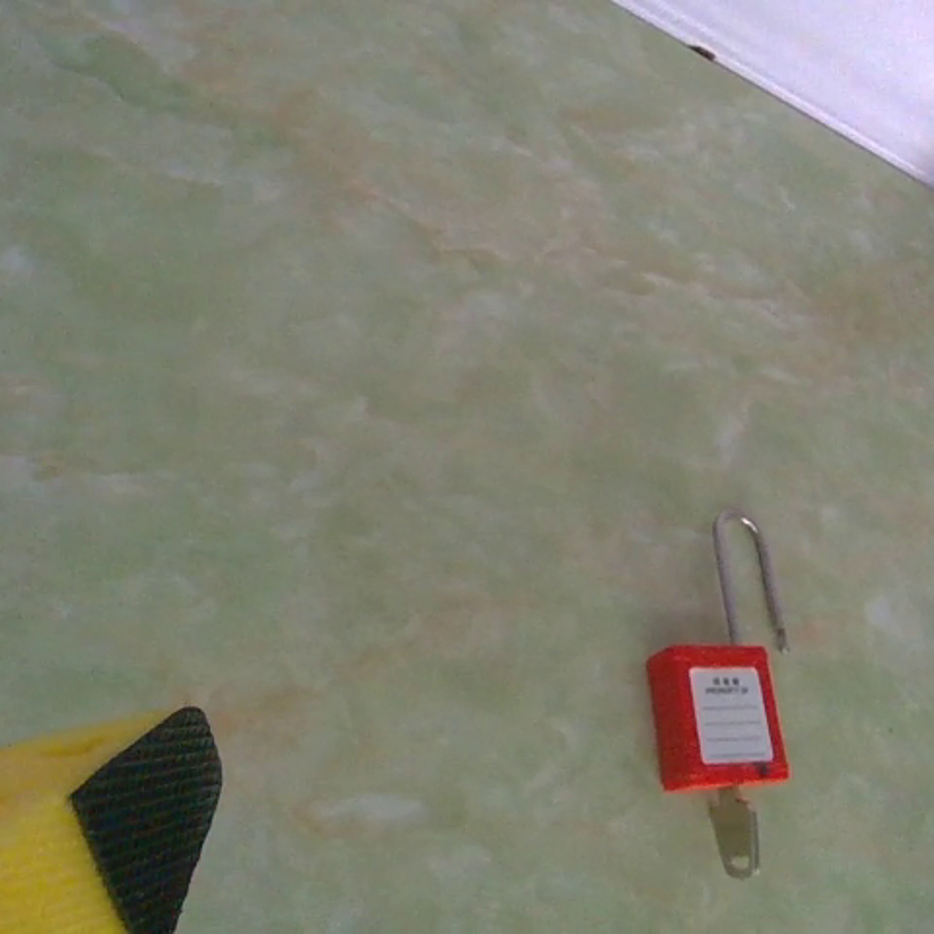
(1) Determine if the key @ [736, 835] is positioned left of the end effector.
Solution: No
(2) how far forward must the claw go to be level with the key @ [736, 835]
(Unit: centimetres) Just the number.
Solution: 9.5
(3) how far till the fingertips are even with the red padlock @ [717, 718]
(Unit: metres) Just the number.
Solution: 0.110
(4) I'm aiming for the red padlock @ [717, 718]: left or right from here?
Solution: right
